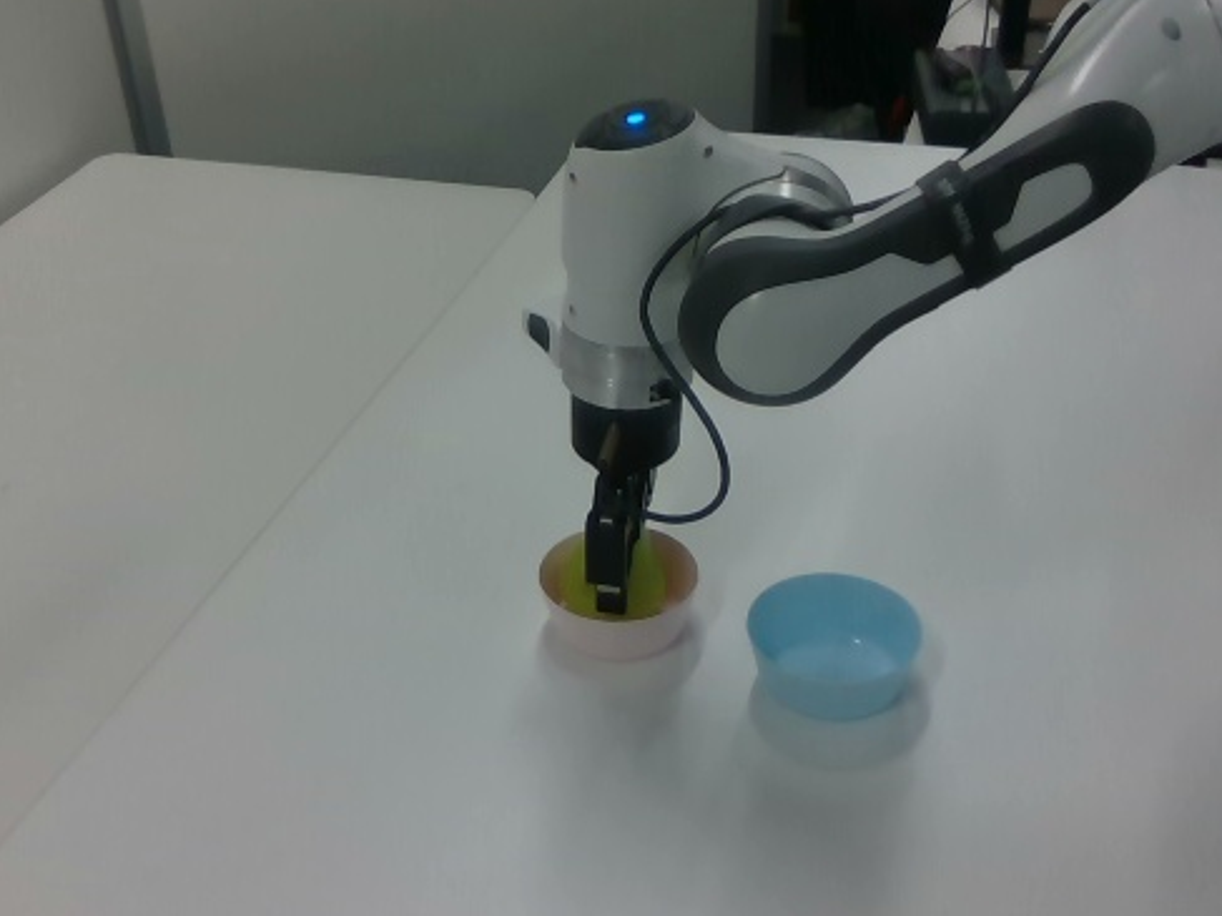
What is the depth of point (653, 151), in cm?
86.7
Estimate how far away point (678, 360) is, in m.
0.958
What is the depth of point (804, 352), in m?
0.827
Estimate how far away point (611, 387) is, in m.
0.959
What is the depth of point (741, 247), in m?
0.836
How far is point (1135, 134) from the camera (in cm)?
77.2
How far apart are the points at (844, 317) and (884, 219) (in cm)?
5.4
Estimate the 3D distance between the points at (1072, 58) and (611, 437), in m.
0.353
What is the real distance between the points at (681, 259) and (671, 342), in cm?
5.6
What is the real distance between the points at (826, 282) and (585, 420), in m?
0.226
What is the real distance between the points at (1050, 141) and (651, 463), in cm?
33.0
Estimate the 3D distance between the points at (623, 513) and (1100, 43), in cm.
40.5
